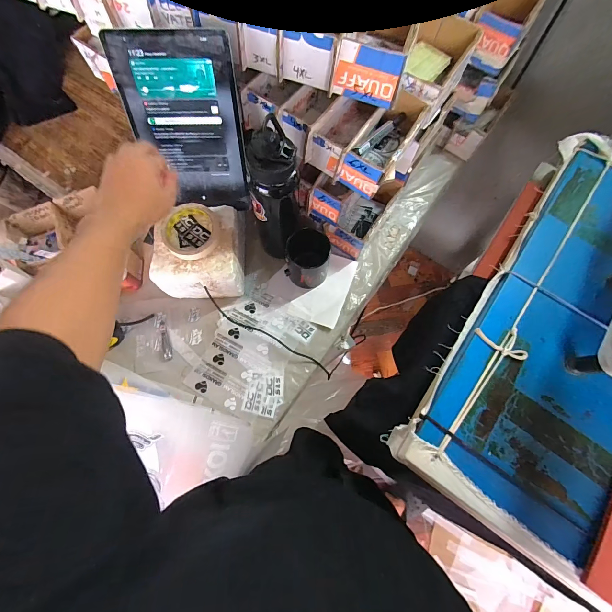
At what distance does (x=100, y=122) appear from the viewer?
78.6 cm

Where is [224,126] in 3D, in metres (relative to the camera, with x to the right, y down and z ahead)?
(-0.123, -0.271, 0.480)

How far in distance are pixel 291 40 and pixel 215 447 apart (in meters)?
0.552

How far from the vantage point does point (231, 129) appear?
0.481 metres

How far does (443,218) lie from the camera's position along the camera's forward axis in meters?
1.297

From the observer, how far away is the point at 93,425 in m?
0.260

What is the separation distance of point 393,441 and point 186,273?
0.408 metres

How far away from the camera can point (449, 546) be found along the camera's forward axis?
3.771 feet

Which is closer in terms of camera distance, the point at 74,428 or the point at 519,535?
the point at 74,428

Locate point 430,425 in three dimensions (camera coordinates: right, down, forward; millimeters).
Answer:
(154, 148, 391)

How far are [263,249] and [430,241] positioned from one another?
100.4 centimetres

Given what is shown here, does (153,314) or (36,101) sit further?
(36,101)

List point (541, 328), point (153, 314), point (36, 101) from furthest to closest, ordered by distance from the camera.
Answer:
point (36, 101), point (153, 314), point (541, 328)

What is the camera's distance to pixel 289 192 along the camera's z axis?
1.577ft

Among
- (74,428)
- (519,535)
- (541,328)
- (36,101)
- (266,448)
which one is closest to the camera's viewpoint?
(74,428)

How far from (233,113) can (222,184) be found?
0.111 meters

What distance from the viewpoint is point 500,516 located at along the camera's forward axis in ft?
1.191

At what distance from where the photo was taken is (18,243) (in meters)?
0.606

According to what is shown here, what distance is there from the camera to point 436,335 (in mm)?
477

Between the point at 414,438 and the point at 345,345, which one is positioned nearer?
the point at 414,438

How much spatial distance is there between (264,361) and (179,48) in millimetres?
481

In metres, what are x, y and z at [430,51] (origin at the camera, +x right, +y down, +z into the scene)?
(0.219, -0.450, 0.562)

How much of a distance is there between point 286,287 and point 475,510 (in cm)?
45.1
